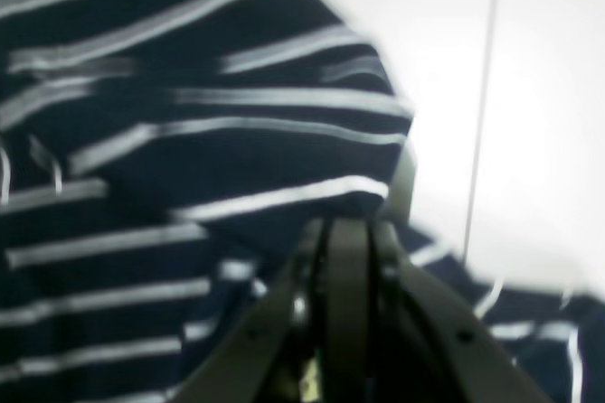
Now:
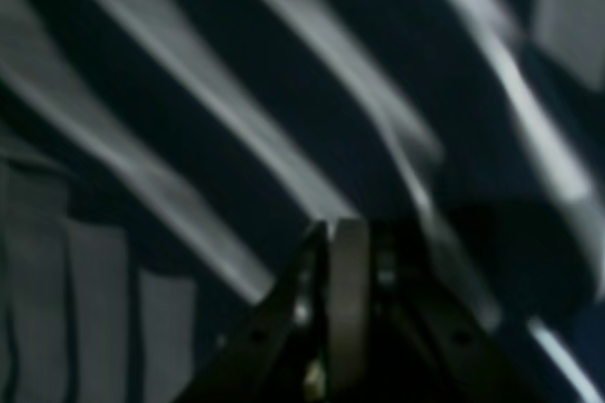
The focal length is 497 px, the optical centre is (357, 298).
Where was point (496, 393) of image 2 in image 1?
on the gripper
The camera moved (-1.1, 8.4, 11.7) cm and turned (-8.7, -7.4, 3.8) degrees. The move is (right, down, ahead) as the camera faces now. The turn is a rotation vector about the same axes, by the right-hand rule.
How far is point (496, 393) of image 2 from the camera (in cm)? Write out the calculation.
In image 1: it moves with the camera, so can't triangulate
Depth ~ 7.0 cm
